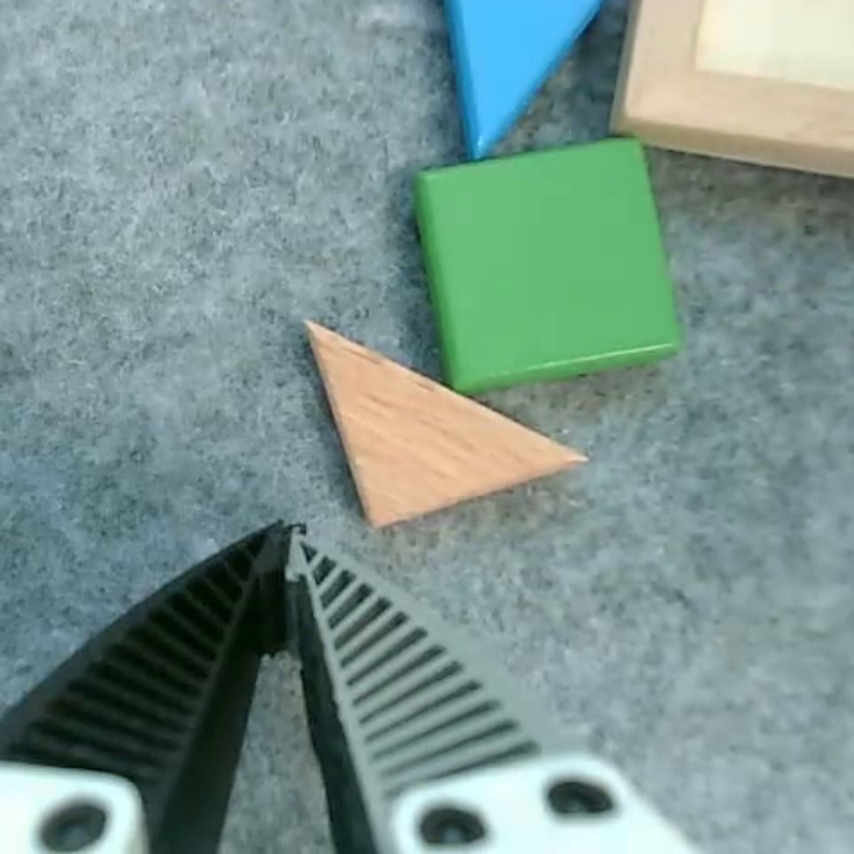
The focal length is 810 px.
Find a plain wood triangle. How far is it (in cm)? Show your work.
Location: (427, 450)
Edge pixels: (380, 526), (447, 389)
Size in the image = √((447 - 380)² + (526 - 389)²) = 153 px
True size ≈ 2.4 cm
Distance from the camera = focal length × true size / size in the image = 810 × 2.4 / 153 = 12.7 cm
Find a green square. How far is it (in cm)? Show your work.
Location: (546, 262)
Edge pixels: (430, 285), (661, 246)
Size in the image = √((661 - 430)² + (285 - 246)²) = 234 px
True size ≈ 3.6 cm
Distance from the camera = focal length × true size / size in the image = 810 × 3.6 / 234 = 12.5 cm
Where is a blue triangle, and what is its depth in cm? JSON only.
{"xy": [511, 38], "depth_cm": 12.9}
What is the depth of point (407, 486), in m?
0.126
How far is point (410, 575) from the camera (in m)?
0.133
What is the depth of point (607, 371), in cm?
13.4
